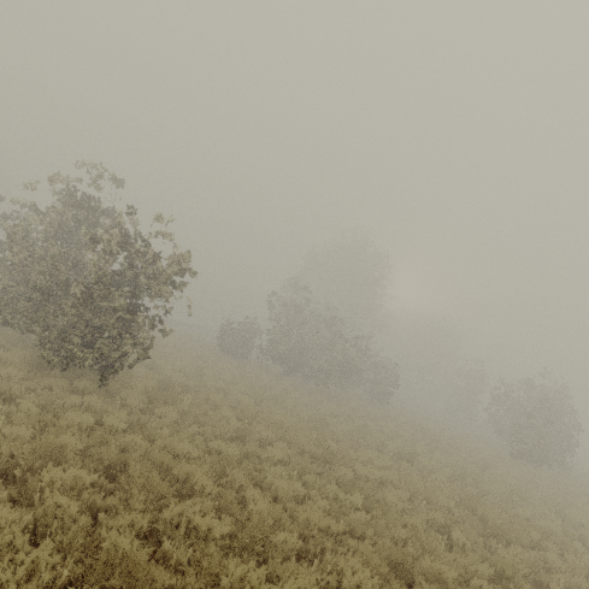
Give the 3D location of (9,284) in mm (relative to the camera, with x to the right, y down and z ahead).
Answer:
(-10322, -289, 13935)

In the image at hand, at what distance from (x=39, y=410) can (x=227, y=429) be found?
492 cm

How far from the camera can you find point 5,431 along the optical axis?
22.5 feet

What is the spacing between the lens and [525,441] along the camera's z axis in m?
25.5

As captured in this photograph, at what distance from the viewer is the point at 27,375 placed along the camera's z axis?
1039 cm

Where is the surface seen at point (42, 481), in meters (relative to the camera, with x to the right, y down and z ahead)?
(-3.81, 2.85, 5.65)

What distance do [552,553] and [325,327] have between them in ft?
71.9

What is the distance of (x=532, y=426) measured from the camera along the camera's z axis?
26286mm

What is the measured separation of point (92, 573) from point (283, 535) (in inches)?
113

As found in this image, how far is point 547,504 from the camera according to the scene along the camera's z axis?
15422mm

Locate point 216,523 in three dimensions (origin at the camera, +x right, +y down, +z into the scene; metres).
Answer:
(-1.20, 3.53, 5.70)

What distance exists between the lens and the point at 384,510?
28.1 ft

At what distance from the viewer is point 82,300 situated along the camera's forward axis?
10582mm

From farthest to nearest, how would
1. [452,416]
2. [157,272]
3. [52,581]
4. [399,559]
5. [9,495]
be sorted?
[452,416] > [157,272] > [399,559] > [9,495] > [52,581]

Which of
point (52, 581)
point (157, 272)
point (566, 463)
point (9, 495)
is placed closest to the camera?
point (52, 581)

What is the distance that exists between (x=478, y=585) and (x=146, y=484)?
635 centimetres

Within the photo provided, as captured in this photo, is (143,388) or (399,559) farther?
(143,388)

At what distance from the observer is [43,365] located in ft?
38.5

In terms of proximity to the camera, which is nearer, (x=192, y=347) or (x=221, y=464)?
(x=221, y=464)

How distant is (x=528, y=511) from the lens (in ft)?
41.0

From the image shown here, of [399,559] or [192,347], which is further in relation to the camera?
[192,347]

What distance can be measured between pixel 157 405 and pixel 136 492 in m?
5.73
